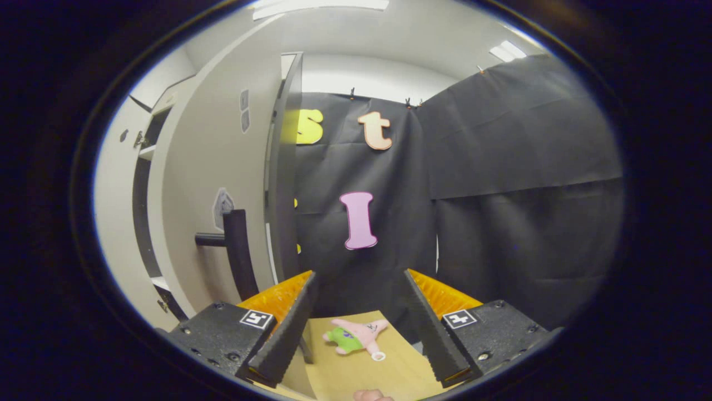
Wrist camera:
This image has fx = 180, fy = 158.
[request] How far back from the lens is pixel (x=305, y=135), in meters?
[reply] About 0.821 meters
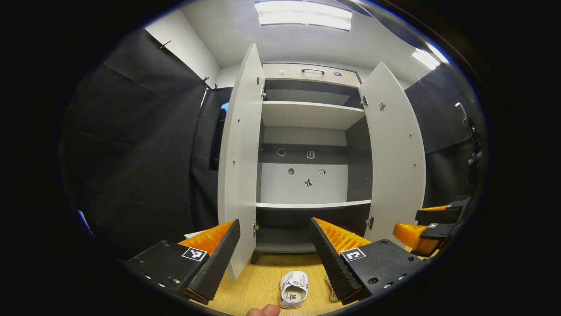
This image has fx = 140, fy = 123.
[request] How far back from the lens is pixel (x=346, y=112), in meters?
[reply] About 0.516 meters
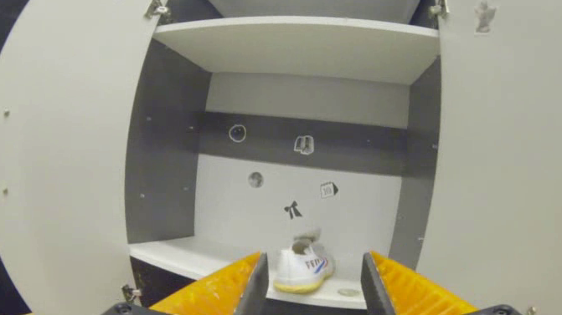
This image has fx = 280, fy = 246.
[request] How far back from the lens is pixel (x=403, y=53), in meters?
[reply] About 0.375 meters
